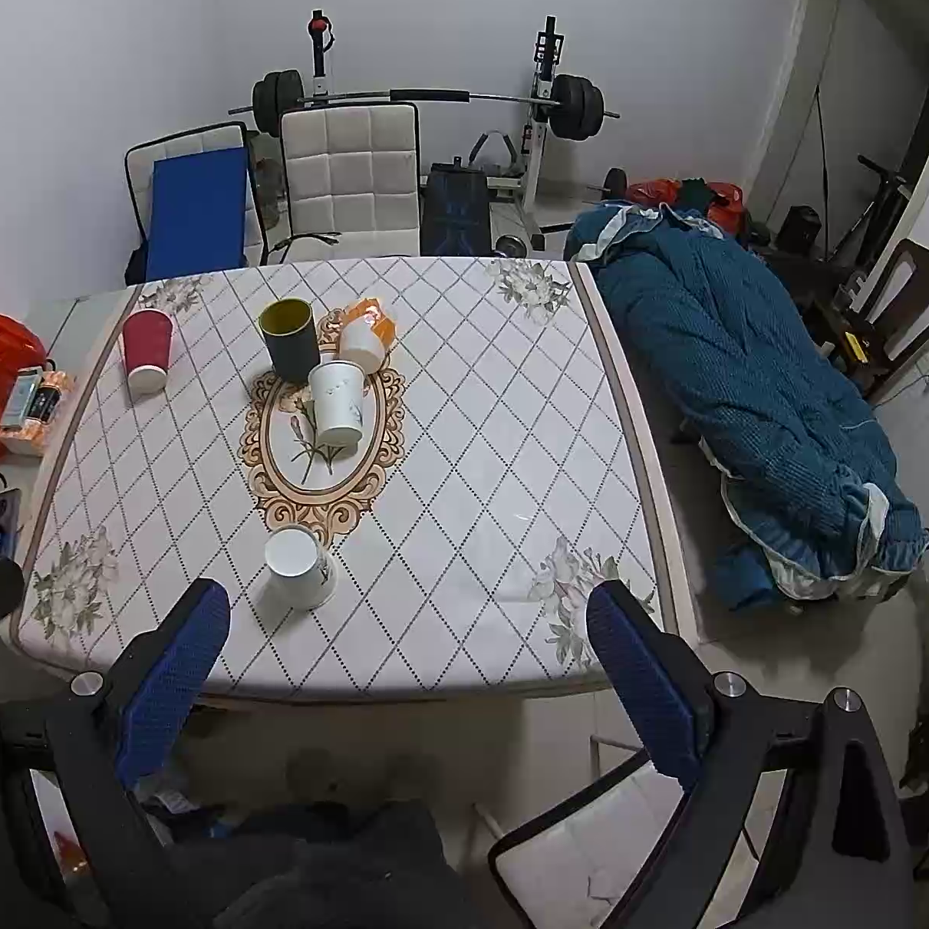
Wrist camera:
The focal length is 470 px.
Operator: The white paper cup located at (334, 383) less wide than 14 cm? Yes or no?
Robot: Yes
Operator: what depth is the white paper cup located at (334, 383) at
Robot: 56.3 cm
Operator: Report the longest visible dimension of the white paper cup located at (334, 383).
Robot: 10.5 cm
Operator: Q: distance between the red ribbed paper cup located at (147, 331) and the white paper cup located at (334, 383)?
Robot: 32.3 cm
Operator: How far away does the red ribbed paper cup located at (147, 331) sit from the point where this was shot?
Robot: 62.1 cm
